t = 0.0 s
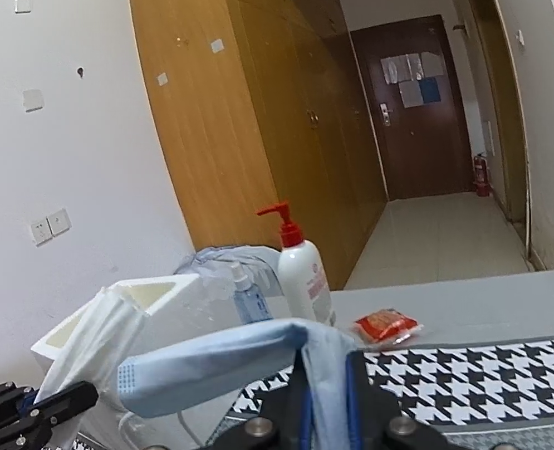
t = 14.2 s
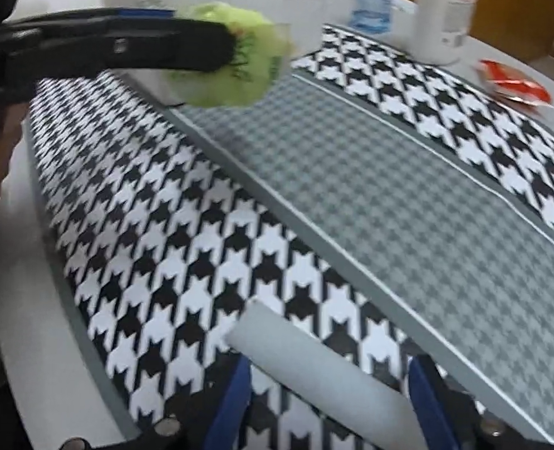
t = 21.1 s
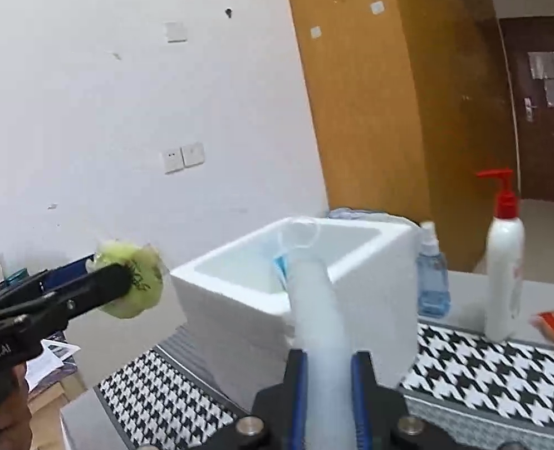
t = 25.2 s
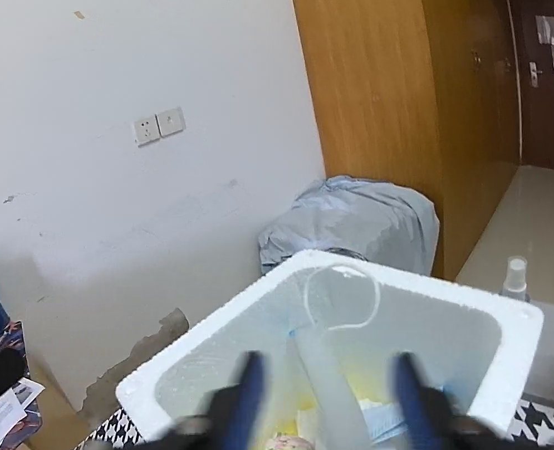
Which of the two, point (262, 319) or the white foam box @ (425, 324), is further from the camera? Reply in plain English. My answer is point (262, 319).
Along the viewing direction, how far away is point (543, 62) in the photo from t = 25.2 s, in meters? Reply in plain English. The camera is 2.3 m from point (543, 62) in the photo from t = 25.2 s.
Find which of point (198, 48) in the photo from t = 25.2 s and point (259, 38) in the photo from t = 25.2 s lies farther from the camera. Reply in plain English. Point (259, 38) in the photo from t = 25.2 s is deeper.
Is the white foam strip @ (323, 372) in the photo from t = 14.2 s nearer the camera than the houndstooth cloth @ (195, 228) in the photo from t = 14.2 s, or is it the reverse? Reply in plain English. The white foam strip sits closer.
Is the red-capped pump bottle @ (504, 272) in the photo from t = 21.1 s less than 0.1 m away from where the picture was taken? No
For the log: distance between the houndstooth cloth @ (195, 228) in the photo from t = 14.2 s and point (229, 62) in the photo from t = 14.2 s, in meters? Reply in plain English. I get 0.1 m.
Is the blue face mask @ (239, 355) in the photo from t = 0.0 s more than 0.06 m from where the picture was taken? Yes
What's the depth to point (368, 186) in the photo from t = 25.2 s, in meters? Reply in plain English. It's 1.4 m away.
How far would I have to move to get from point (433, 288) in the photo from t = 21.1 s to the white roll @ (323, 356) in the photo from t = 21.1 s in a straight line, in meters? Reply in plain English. Looks like 0.3 m.
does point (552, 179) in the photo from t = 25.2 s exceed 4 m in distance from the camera No
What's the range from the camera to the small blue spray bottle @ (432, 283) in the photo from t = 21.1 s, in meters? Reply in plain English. Maybe 0.4 m.
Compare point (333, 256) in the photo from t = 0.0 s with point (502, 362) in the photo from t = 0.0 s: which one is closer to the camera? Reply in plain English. Point (502, 362) in the photo from t = 0.0 s.
